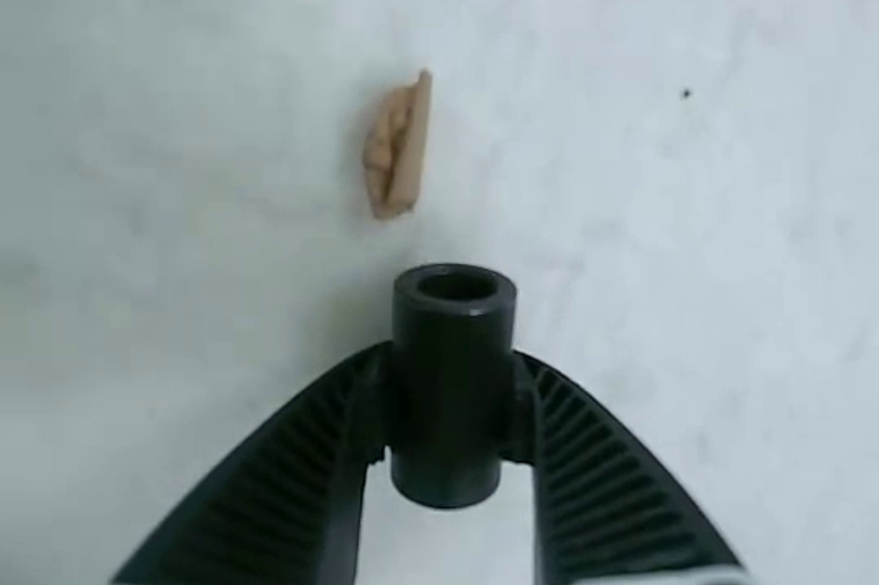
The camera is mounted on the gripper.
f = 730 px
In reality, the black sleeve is 2.1 centimetres wide.
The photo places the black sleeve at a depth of 11.3 centimetres.
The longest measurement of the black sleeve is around 4.0 centimetres.
